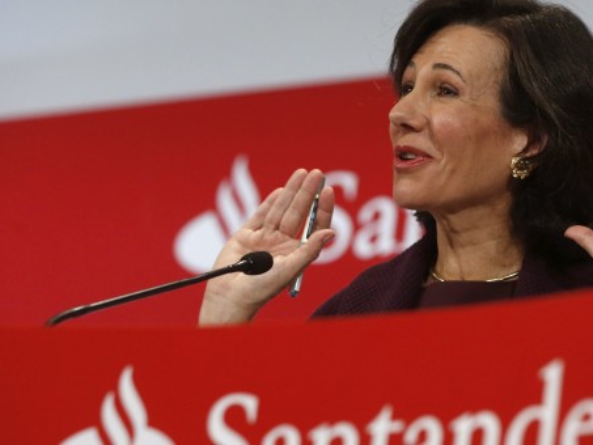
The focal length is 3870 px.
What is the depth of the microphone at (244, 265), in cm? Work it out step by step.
Opposite edges: (54, 315), (273, 260)
True span across the line of sight ≈ 21.9 cm
Span in pixels = √((273 - 54)² + (315 - 260)²) = 226 px
Distance from the camera = focal length × true span / span in pixels = 3870 × 21.9 / 226 = 375.0 cm
